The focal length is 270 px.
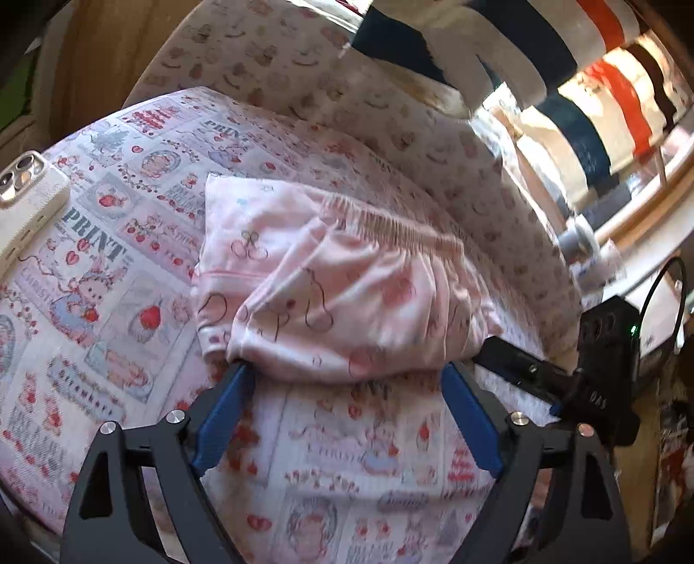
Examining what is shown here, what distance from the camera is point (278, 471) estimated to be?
0.093m

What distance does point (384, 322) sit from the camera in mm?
133

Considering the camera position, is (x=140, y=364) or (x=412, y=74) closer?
(x=140, y=364)

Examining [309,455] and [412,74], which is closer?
[309,455]

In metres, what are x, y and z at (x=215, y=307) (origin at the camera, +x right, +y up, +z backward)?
(-0.056, -0.008, -0.105)

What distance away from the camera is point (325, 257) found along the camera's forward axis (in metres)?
0.128

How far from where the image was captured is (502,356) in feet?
0.482

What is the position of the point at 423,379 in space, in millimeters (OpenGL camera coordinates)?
(54, -63, -173)

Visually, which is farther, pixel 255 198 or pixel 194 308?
pixel 255 198

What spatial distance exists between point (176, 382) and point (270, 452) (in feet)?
0.162

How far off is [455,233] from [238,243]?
1.186 ft

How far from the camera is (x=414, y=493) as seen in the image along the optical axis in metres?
0.120

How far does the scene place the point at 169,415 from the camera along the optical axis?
6.4cm

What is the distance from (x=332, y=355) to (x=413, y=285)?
6.1cm

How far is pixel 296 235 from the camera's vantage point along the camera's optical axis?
0.139m

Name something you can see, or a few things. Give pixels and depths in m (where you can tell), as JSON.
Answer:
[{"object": "padded printed backrest", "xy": [304, 65], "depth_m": 0.266}, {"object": "patterned bed sheet", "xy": [109, 269]}, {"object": "white case", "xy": [26, 204]}]

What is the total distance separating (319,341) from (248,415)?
1.85 inches

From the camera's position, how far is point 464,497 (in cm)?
13.7
